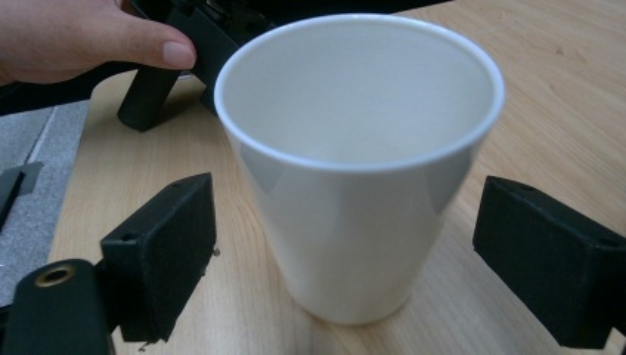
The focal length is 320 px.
- What's nearer the camera in this picture, pixel (179, 104) or pixel (479, 269)?
= pixel (479, 269)
- Checking: how far is the upright white cup at (359, 156) from my camera right now? Report lengths in centimetres. Number only.
= 14.0
- In this picture, how far from the camera is pixel (616, 98)? Report lengths in centimetres. Number only.
= 23.0
- please estimate depth for pixel (248, 93)
Report lengths in centimetres. Number only.
= 10.5
- Give me the depth of pixel (390, 320). Report lengths in centimetres. Number only.
= 13.8
- How far is pixel (554, 209) from where the picture was taken? Report lengths in centimetres. Number only.
= 7.3
- What is the direct line distance between pixel (179, 104) and pixel (479, 269)? Report lengths in centimetres. Number only.
= 24.3
